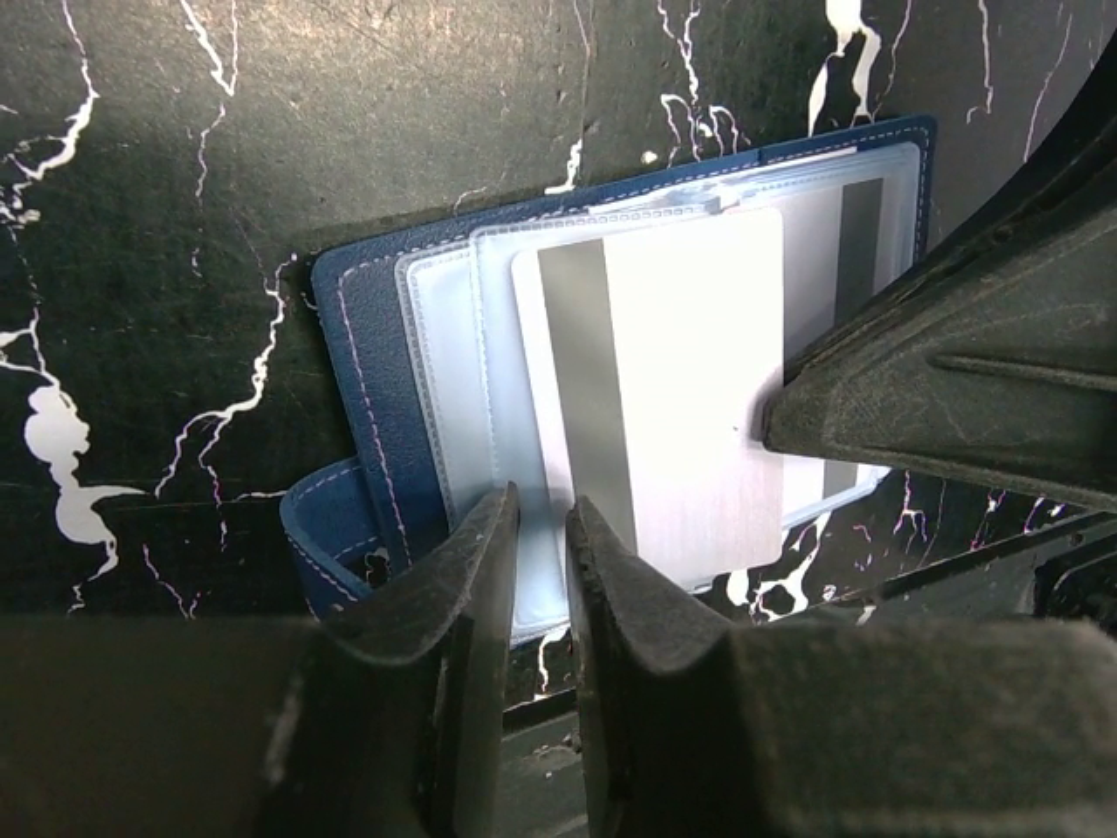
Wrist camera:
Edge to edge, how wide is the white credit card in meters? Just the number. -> 0.05
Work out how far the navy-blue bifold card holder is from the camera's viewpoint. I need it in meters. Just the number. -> 0.14
